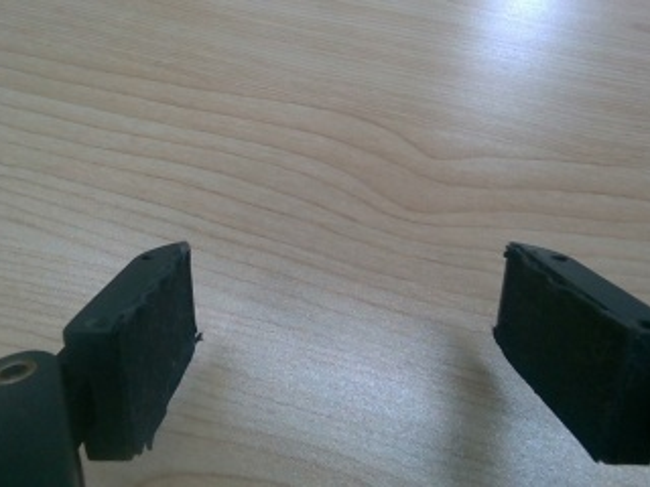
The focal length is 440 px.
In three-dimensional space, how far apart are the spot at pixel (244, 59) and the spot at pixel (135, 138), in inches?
~2.3in

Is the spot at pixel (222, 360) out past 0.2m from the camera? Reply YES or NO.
NO

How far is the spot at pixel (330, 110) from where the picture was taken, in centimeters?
It's about 16.5cm away.

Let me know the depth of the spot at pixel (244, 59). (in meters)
Estimated at 0.182m.

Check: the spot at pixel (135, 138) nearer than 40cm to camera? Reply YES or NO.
YES

